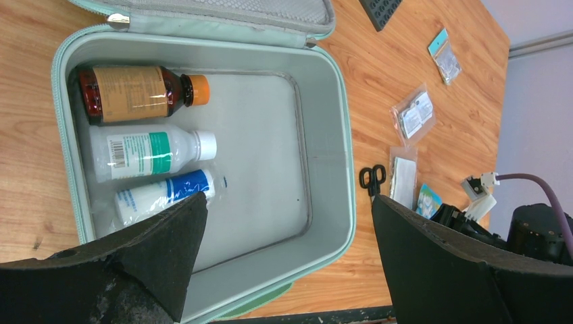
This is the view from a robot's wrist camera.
Q: Does the white bottle near (136, 150) lie on the left-hand or right-hand side of the gripper?
A: It's left for the white bottle near (136, 150).
Q: Tell me how far the end effector's fingertips are from the scissors. Give it in inches.
A: The scissors is 13.5 inches away.
Q: what depth is the white bottle near (136, 150) at
Give it in inches.
A: Somewhere near 9.0 inches.
Q: I want to know the distance between the gripper fingertips and the orange cap. Give it in inches.
A: I estimate 6.6 inches.
